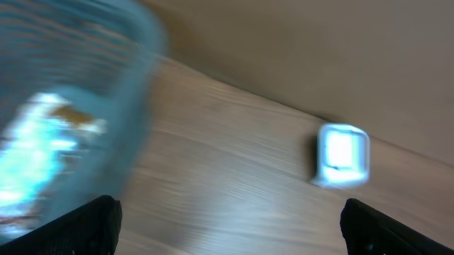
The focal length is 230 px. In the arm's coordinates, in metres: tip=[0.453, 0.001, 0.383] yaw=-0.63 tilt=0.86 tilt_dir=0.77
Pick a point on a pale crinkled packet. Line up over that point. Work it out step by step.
Pale crinkled packet: pixel (42, 142)
Spot straight below the gripper: (186, 219)
Gap right in the image ≈ -0.260 m
Gap up in the image ≈ 0.119 m
Image right, in the arm's axes = (cos(yaw), sin(yaw)) = (cos(-0.63), sin(-0.63)) = (0.808, -0.589)
Image up, in the arm's axes = (-sin(yaw), cos(yaw)) = (0.589, 0.808)
Move = gap right × image right + gap up × image up = -0.260 × (0.808, -0.589) + 0.119 × (0.589, 0.808) = (-0.140, 0.249) m
Target = tip + move = (0.453, 0.001) + (-0.140, 0.249) = (0.313, 0.250) m
Distance to move = √((-0.140)² + 0.249²) = 0.286 m
Lined up already (within 0.02 m)? 0.286 ≥ 0.02, so no
